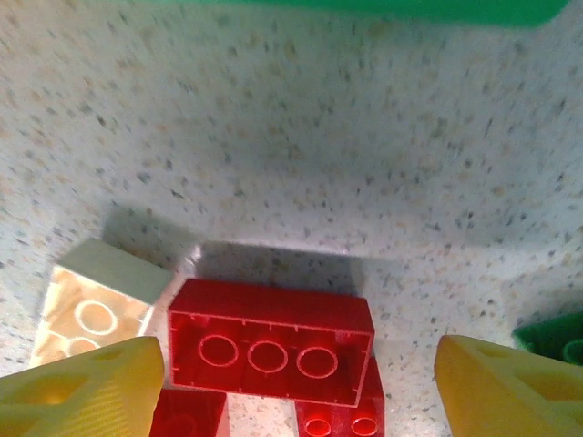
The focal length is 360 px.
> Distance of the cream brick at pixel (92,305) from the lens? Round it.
around 11 centimetres
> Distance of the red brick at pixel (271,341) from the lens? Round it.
around 11 centimetres
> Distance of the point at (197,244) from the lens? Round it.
around 12 centimetres
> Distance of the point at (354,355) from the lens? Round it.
around 12 centimetres
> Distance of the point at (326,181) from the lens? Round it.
around 11 centimetres
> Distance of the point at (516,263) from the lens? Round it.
around 12 centimetres
